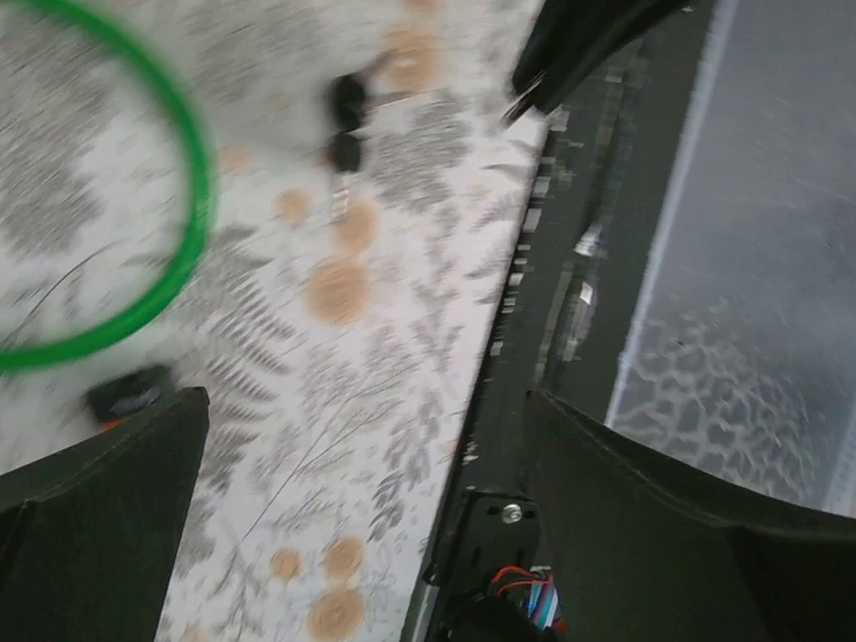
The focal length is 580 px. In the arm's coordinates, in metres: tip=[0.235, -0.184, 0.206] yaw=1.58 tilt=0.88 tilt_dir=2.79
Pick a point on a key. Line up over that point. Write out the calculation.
Key: pixel (344, 150)
Going straight down, the gripper lands at: (234, 339)
Gap right in the image ≈ 0.062 m
Gap up in the image ≈ 0.108 m
Image right, in the arm's axes = (cos(yaw), sin(yaw)) = (cos(1.58), sin(1.58)) = (-0.009, 1.000)
Image up, in the arm's axes = (-sin(yaw), cos(yaw)) = (-1.000, -0.009)
Move = gap right × image right + gap up × image up = 0.062 × (-0.009, 1.000) + 0.108 × (-1.000, -0.009) = (-0.109, 0.061) m
Goal = tip + move = (0.235, -0.184) + (-0.109, 0.061) = (0.126, -0.123) m
Distance to move = √((-0.109)² + 0.061²) = 0.125 m
Lined up before the move (within 0.02 m)? 0.125 ≥ 0.02, so no
